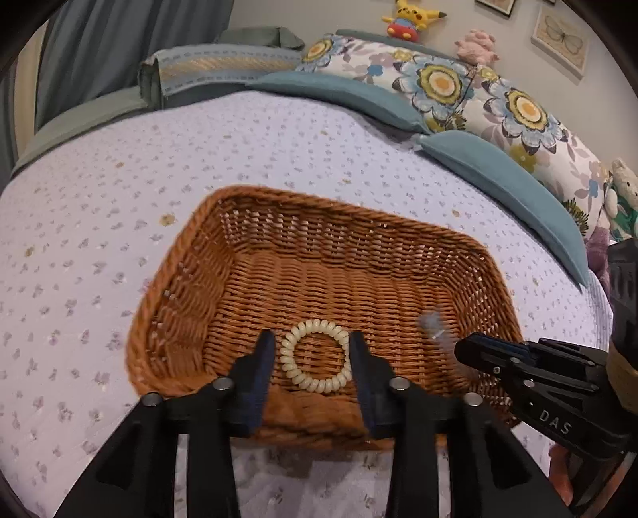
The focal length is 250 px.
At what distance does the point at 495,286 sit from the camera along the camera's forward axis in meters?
0.194

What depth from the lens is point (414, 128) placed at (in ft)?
1.793

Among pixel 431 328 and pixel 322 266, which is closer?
pixel 431 328

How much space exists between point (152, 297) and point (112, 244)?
152 millimetres

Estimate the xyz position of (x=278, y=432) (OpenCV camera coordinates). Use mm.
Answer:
(-17, 76, 98)

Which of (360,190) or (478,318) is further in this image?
(360,190)

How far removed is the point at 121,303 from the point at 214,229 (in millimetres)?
111

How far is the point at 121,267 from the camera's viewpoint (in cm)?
19.0

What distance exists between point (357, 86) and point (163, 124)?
0.550 metres

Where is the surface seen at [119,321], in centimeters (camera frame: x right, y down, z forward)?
(-16.5, 4.1, 15.8)

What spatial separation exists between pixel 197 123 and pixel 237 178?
0.320 meters

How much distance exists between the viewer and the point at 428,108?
0.624 meters

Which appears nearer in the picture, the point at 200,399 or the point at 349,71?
the point at 200,399

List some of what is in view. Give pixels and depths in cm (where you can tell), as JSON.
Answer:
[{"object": "folded blanket", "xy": [223, 67]}, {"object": "cream coil hair tie", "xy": [315, 356]}, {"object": "brown wicker basket", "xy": [331, 203], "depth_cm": 21.7}]

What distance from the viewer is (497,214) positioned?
45.3cm

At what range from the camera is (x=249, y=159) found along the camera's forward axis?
370 millimetres

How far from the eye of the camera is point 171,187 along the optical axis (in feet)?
0.930

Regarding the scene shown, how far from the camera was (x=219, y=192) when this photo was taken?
0.650 feet
